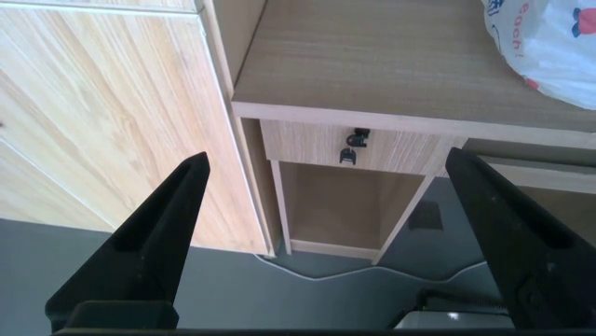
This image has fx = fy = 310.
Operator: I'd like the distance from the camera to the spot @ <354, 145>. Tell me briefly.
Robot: About 0.433 m from the camera.
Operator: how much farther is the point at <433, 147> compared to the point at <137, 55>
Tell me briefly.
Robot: Just about 0.084 m.
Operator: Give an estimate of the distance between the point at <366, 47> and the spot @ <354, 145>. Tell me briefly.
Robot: Estimated: 0.153 m.
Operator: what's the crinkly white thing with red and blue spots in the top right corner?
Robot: looks like a plastic bag
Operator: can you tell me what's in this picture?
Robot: a gripper's two black fingers are reaching toward a light wooden desk or shelf unit with an open cubby, with a patterned white bag on top and a cable on the grey floor below.
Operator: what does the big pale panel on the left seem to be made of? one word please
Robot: wood
